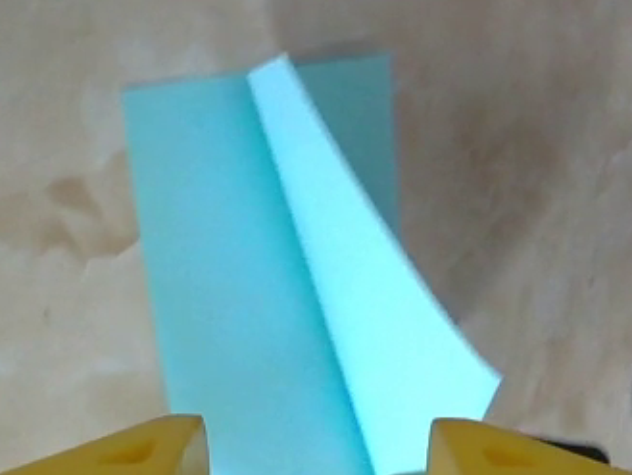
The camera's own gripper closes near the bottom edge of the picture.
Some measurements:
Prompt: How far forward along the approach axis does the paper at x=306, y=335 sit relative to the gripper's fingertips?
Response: about 0.12m

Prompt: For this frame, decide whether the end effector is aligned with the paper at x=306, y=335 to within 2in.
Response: no

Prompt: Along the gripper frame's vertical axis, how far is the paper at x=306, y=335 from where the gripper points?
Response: 0.07m down

